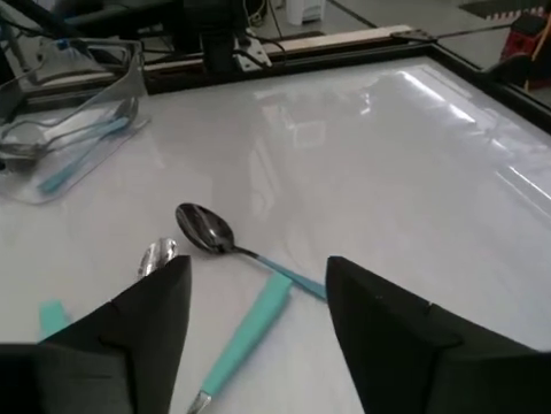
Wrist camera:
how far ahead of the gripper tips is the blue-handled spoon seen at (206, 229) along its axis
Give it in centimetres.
Around 21.9 centimetres to go.
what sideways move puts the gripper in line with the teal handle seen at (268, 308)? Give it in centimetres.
Just about 2.4 centimetres right.
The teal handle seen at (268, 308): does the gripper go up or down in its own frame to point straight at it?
For pointing at the teal handle seen at (268, 308), the required vertical shift in the gripper's frame is down.
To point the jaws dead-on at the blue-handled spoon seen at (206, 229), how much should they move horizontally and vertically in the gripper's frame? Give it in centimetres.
It's 2.7 centimetres left and 8.1 centimetres down in the gripper's frame.
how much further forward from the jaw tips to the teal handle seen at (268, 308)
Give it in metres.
Looks like 0.151 metres.
